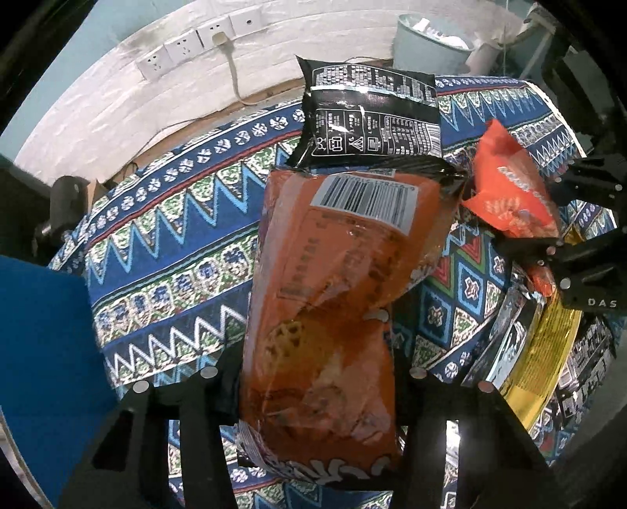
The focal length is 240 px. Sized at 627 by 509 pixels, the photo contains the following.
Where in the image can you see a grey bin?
(431,43)

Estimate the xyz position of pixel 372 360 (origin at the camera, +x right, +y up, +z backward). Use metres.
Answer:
(0.019, -0.030, -0.070)

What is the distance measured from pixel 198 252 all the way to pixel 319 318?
105mm

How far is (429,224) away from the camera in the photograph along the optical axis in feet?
0.245

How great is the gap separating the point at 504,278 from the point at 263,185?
0.633 ft

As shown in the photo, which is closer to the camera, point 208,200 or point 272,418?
point 272,418

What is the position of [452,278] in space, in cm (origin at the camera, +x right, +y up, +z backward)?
(9.6, -1.0, -14.5)

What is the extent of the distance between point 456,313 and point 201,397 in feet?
0.509

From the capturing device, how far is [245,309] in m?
0.136

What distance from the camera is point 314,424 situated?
0.200ft

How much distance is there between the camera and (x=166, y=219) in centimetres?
14.1

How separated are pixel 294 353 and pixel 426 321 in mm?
107

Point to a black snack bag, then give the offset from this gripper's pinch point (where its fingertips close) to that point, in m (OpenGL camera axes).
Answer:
(372,118), offset (0.037, 0.123, 0.007)

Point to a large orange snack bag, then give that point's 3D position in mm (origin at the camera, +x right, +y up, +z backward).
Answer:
(337, 282), at (7, -5, -70)

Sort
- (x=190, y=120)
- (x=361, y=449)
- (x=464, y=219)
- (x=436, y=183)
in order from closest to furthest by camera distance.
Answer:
(x=361, y=449) → (x=436, y=183) → (x=464, y=219) → (x=190, y=120)

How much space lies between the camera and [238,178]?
14.7 centimetres

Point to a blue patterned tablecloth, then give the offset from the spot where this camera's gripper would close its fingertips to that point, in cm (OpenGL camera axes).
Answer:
[176, 235], offset (-8.9, 5.4, -1.0)

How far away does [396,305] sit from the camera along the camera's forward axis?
0.465ft

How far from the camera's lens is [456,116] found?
15.9 cm

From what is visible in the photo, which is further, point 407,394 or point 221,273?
point 221,273

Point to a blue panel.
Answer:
(43, 345)

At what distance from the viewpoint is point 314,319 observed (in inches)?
2.74
